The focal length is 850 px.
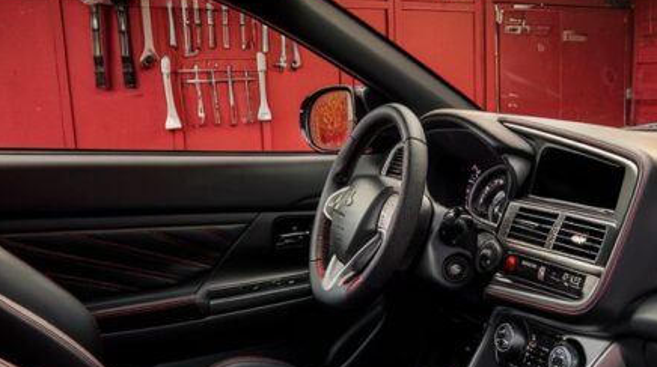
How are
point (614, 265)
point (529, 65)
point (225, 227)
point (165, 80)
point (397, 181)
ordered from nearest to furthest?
point (614, 265), point (397, 181), point (225, 227), point (165, 80), point (529, 65)

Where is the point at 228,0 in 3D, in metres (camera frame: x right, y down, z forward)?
(-0.25, -0.47, 2.33)

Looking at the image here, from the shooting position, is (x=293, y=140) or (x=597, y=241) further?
(x=293, y=140)

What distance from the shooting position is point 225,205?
2682mm

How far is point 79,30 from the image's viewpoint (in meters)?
6.33

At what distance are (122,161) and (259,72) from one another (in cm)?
419

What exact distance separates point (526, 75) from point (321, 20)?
6.34m

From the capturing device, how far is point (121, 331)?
8.20 ft

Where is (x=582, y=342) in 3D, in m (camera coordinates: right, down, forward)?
(0.52, 0.33, 1.69)

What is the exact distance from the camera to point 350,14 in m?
2.36

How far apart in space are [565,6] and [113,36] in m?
4.52

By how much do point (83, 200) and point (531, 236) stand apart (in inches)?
52.7

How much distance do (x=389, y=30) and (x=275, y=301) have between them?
5.08 m

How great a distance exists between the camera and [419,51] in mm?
7705

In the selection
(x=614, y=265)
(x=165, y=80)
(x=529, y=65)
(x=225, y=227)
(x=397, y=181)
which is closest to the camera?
(x=614, y=265)

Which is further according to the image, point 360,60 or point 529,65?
point 529,65

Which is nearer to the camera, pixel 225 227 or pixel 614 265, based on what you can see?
pixel 614 265

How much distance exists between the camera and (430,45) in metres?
7.69

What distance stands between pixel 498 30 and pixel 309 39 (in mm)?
6040

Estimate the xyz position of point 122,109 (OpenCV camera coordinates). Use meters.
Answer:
(-1.45, -0.52, 6.53)

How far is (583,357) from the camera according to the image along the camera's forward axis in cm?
168

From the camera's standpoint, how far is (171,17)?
253 inches

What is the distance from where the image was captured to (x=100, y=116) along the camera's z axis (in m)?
6.47
